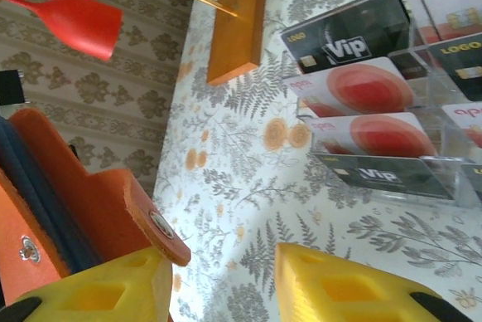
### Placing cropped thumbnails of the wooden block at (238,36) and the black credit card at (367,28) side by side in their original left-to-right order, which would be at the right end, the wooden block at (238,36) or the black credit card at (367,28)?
the black credit card

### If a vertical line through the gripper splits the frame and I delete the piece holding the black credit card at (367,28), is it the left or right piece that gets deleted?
right

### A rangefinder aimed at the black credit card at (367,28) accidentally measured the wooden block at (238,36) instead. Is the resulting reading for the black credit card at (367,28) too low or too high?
too high

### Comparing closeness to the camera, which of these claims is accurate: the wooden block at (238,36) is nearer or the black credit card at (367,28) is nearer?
the black credit card is nearer

